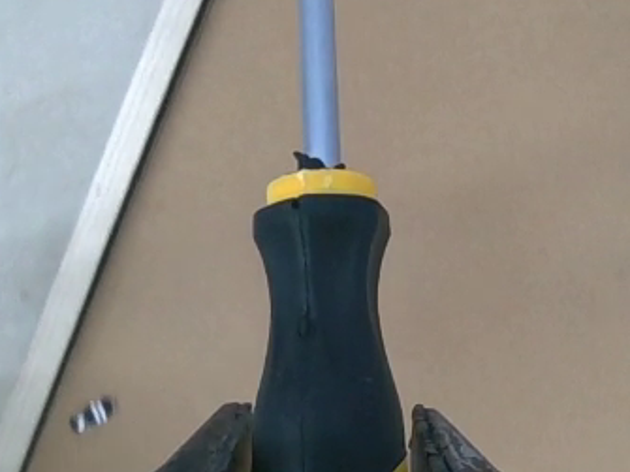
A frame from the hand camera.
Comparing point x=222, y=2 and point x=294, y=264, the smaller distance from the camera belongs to point x=294, y=264.
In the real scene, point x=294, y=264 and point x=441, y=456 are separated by 40 millimetres, point to point.
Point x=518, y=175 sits 298 millimetres from the camera.
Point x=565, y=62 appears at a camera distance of 295 millimetres.
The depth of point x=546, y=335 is 296 millimetres.
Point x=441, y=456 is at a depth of 110 millimetres.
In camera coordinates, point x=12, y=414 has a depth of 339 millimetres.
